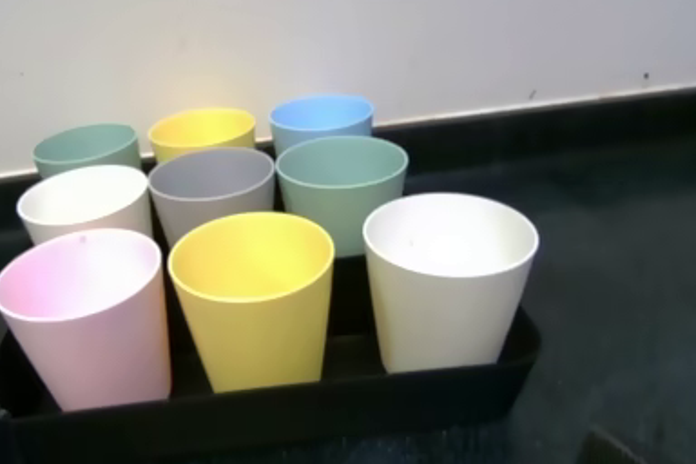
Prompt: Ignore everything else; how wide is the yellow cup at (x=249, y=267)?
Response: 0.062 m.

